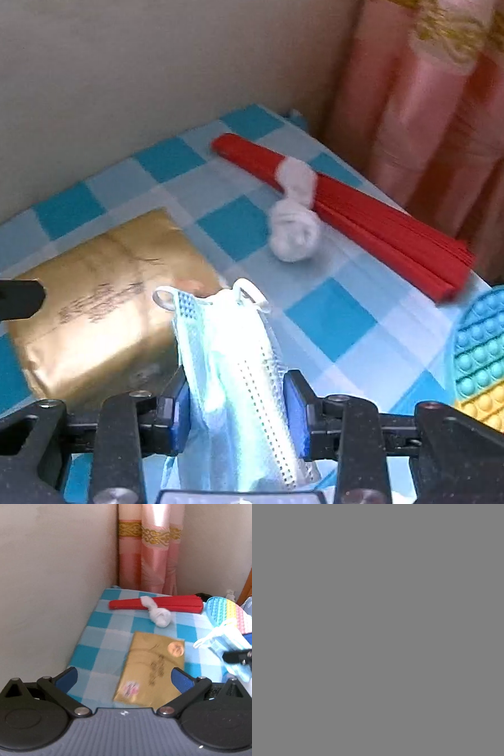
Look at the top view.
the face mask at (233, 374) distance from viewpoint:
13.2 cm
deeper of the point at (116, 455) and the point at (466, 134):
the point at (466, 134)
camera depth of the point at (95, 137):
36.0 cm
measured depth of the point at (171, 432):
9.4 cm
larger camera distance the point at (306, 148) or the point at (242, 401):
the point at (306, 148)
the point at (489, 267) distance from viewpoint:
85.0 cm
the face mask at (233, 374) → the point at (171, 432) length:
4.0 cm
